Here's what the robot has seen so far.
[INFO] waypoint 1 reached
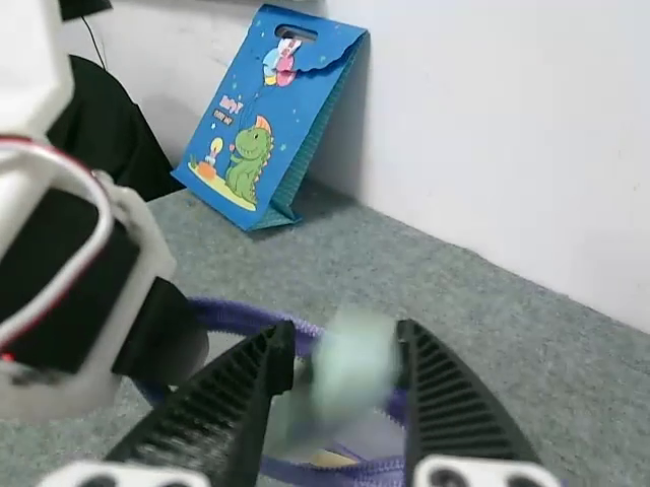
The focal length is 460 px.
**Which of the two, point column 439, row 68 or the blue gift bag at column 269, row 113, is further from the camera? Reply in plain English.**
Of point column 439, row 68 and the blue gift bag at column 269, row 113, the more distant from the viewpoint is the blue gift bag at column 269, row 113.

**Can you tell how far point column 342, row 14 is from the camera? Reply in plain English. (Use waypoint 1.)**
The distance from the camera to point column 342, row 14 is 53.4 centimeters.

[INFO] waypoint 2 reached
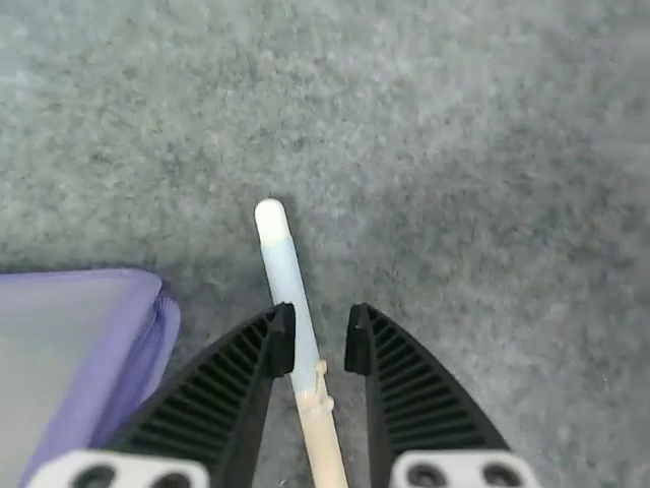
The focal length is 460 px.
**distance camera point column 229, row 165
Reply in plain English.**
The camera's distance to point column 229, row 165 comes out to 17.5 centimeters.

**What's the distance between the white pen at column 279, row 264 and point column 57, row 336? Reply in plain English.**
A straight line from the white pen at column 279, row 264 to point column 57, row 336 would be 9.5 centimeters long.

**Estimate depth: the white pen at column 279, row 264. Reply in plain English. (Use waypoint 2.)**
The distance from the camera to the white pen at column 279, row 264 is 16.6 centimeters.

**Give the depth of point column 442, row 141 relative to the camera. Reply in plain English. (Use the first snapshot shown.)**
The camera sees point column 442, row 141 at a depth of 49.6 centimeters.

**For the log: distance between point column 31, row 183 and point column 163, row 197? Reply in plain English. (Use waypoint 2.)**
Point column 163, row 197 lies at a distance from point column 31, row 183 of about 5.2 centimeters.

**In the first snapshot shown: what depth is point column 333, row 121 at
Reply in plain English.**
Seen from the camera, point column 333, row 121 lies at a depth of 60.3 centimeters.

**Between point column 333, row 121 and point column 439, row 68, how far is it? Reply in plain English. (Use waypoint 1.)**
distance from point column 439, row 68 to point column 333, row 121 is roughly 17.5 centimeters

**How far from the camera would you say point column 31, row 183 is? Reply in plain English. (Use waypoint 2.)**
The picture puts point column 31, row 183 at a depth of 17.9 centimeters.

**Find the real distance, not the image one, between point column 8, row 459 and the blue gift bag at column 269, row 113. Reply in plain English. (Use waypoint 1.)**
The blue gift bag at column 269, row 113 lies at a distance from point column 8, row 459 of about 42.8 centimeters.

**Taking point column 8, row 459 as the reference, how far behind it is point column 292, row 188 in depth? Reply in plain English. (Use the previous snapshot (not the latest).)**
Point column 292, row 188 sits deeper in the scene than point column 8, row 459, by 23.6 centimeters.

